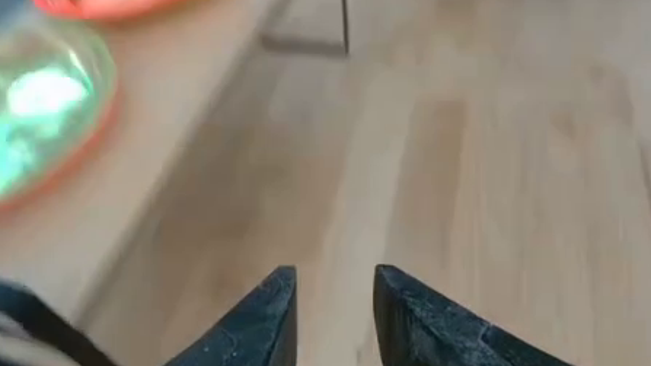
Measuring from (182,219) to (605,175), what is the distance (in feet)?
1.136

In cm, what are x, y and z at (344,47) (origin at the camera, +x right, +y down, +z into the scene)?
(2.0, -15.0, 53.2)

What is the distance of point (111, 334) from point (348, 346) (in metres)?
0.169

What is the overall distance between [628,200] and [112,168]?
1.209 ft

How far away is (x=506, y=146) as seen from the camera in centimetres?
41.9

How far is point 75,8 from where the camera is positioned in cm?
31.4

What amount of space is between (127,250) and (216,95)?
0.336ft

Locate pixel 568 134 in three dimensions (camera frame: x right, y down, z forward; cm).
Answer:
(21.0, -4.1, 42.3)

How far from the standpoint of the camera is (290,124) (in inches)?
17.98

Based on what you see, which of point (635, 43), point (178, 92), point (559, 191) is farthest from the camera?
point (635, 43)

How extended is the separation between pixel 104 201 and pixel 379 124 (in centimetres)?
28.8

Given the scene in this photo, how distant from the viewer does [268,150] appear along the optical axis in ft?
1.428

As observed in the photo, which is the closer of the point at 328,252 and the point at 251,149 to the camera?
the point at 328,252

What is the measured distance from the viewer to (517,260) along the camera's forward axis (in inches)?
13.64

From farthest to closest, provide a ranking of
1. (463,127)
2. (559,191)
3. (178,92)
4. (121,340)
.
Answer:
(463,127) → (559,191) → (121,340) → (178,92)

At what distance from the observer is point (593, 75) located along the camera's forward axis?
0.471 meters

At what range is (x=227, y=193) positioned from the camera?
405 millimetres

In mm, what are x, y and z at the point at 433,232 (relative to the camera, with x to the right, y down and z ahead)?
(82, 38, 366)

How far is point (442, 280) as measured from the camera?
339 millimetres

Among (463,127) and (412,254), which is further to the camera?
(463,127)

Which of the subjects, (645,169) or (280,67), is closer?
(645,169)

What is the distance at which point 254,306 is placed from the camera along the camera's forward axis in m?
0.078

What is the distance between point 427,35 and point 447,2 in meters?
0.071
